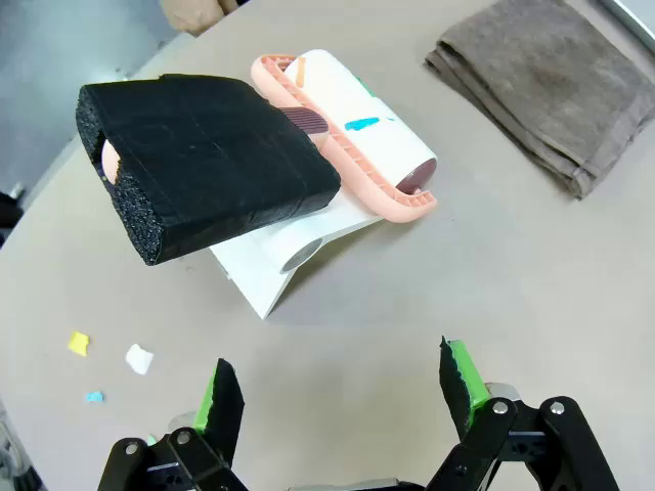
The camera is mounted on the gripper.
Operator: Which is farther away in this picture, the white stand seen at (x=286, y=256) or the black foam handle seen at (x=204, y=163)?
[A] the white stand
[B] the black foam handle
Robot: A
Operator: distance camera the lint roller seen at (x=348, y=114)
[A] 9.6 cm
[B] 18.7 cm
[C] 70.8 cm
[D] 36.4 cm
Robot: B
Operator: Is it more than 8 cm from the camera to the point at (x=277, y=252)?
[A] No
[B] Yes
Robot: B
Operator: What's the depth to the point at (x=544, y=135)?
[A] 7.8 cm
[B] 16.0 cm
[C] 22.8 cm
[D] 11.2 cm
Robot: C
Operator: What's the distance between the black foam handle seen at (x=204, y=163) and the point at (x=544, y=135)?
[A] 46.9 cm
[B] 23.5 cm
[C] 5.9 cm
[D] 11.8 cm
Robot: B
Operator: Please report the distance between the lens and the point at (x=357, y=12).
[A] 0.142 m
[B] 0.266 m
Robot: B
